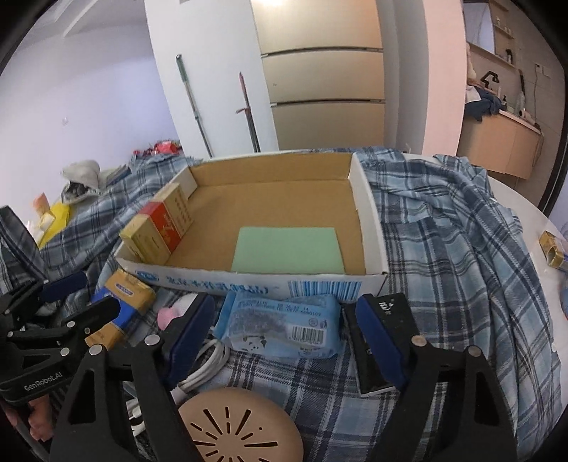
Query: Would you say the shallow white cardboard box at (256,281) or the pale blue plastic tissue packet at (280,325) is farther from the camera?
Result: The shallow white cardboard box.
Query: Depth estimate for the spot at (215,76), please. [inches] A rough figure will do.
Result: 45in.
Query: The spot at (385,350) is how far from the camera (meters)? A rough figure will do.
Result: 0.07m.
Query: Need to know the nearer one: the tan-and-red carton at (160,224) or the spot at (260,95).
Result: The tan-and-red carton at (160,224).
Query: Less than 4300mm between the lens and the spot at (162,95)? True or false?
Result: True.
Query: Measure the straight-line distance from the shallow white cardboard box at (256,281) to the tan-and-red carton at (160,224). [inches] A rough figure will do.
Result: 5in.
